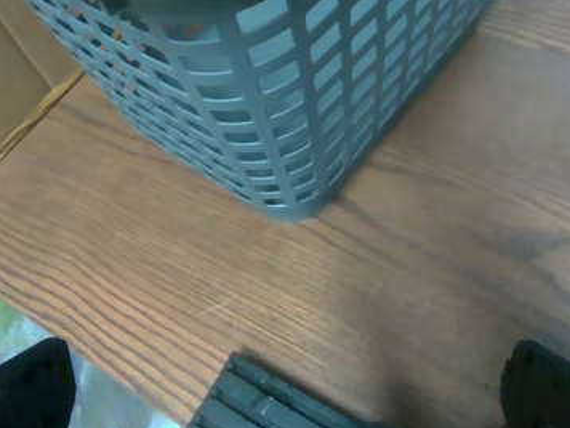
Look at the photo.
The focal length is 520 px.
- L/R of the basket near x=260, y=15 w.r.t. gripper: Left
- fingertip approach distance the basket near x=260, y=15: 6.7 in
